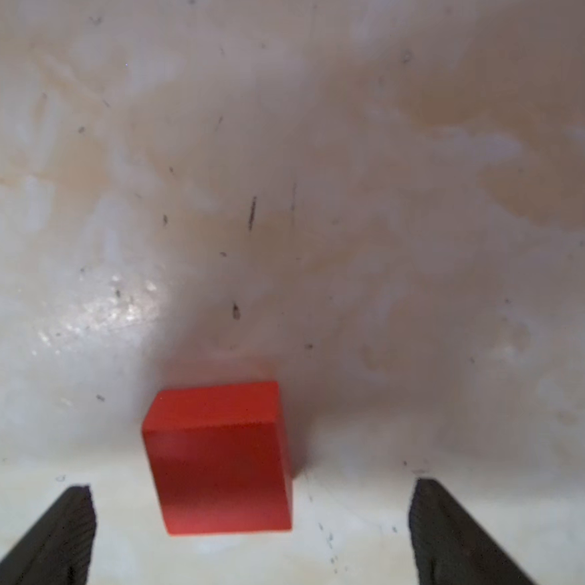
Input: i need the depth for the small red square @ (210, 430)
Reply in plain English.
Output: The distance from the camera to the small red square @ (210, 430) is 9.7 centimeters.
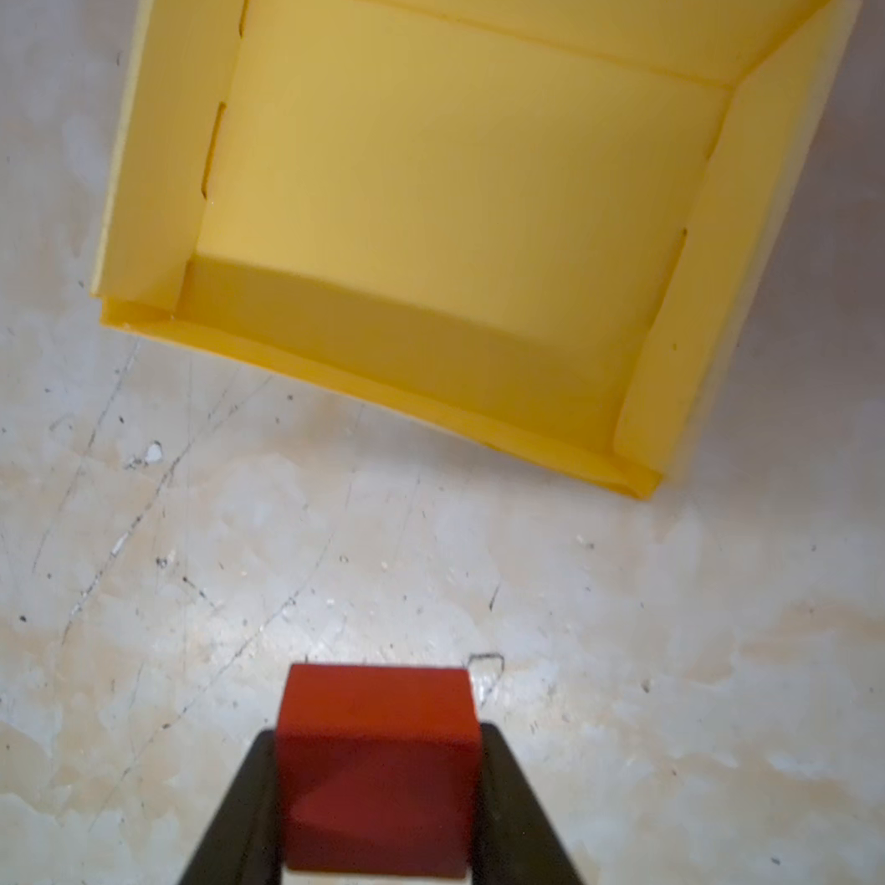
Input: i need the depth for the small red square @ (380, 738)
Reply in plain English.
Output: The distance from the camera to the small red square @ (380, 738) is 8.1 centimeters.
